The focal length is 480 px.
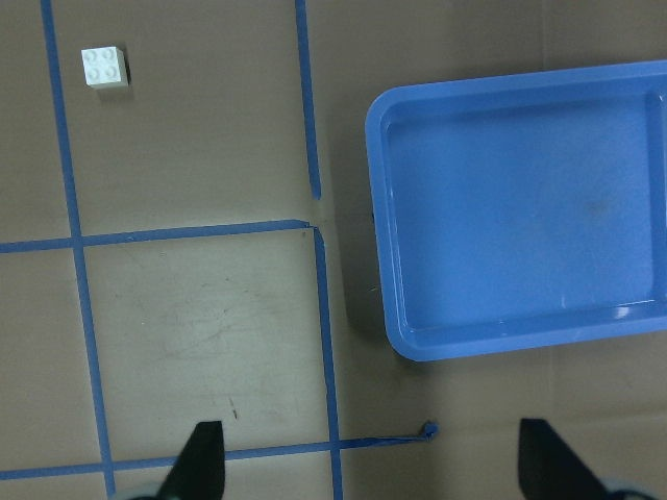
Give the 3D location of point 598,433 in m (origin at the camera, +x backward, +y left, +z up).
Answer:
(-0.531, -0.289, -0.200)

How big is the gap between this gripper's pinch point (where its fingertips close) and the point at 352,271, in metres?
0.342

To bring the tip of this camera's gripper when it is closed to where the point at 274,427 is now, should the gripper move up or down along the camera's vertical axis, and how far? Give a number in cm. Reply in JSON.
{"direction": "down", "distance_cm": 13.0}

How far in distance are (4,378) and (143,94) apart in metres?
0.326

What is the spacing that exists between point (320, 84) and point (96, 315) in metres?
0.326

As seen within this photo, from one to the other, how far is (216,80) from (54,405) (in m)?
0.374

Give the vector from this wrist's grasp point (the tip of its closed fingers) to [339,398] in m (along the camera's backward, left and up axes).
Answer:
(-0.354, 0.009, -0.098)

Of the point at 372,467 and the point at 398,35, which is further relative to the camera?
the point at 372,467

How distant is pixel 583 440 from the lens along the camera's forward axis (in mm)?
531

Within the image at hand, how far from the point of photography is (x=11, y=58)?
46.6cm

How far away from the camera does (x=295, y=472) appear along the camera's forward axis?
521 mm

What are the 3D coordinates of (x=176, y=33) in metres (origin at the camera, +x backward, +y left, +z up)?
(-0.469, 0.155, 0.212)

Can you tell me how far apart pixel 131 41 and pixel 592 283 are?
52.8 centimetres

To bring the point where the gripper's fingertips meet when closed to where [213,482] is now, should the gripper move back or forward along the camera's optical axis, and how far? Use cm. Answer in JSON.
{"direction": "back", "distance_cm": 2.8}

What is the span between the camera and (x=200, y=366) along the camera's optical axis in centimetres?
50.5

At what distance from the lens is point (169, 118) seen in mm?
477

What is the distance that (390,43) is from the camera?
478mm

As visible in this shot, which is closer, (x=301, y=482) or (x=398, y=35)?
(x=398, y=35)

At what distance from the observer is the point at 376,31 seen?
1.562 feet

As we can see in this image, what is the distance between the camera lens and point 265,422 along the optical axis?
0.514 meters

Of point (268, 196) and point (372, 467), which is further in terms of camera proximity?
point (372, 467)

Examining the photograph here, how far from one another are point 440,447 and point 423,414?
0.043 m

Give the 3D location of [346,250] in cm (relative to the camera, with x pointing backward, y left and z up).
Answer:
(-49.8, -1.1, 0.2)

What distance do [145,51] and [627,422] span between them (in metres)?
0.639

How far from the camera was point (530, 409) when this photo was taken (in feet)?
1.721
